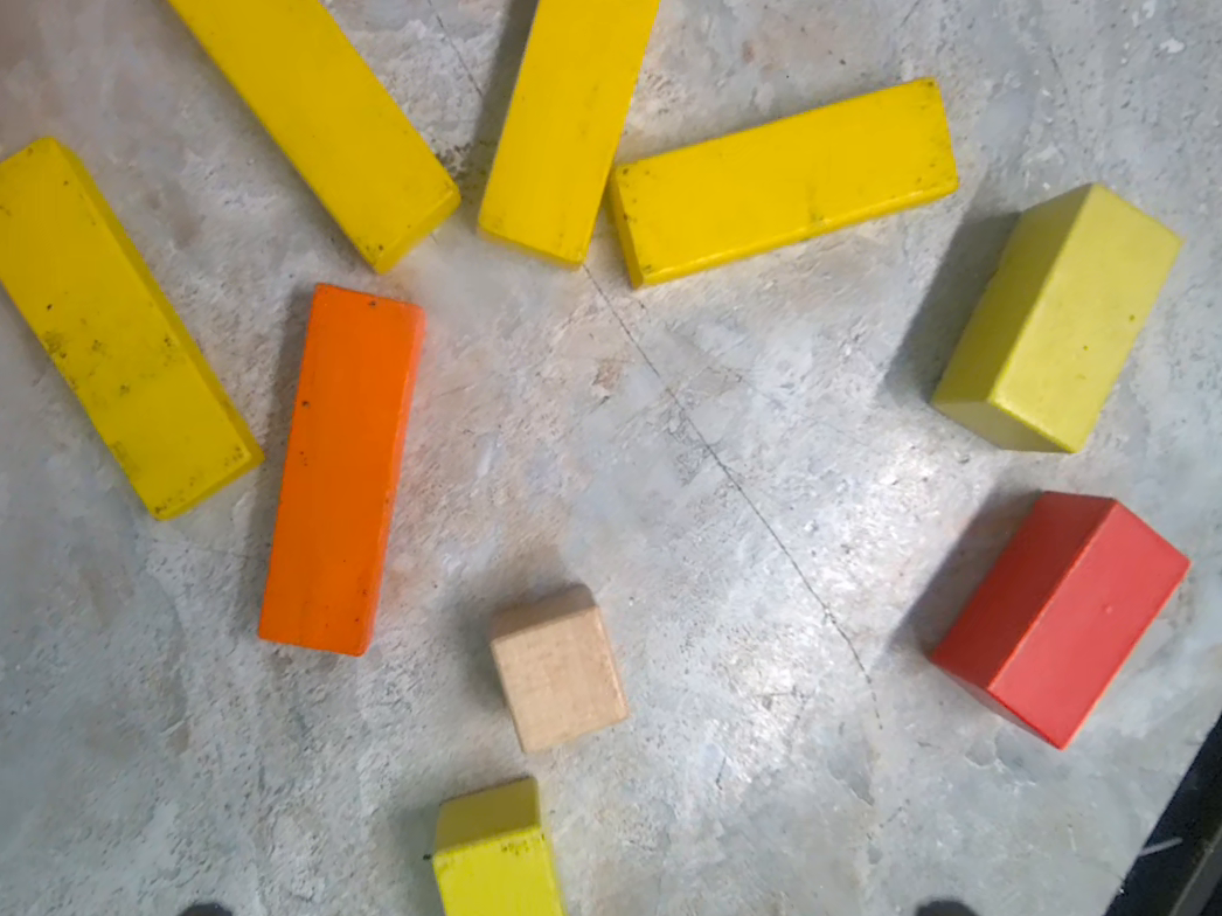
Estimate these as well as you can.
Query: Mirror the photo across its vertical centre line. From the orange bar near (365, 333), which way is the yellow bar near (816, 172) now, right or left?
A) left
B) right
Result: A
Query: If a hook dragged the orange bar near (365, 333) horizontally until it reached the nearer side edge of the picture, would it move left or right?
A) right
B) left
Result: B
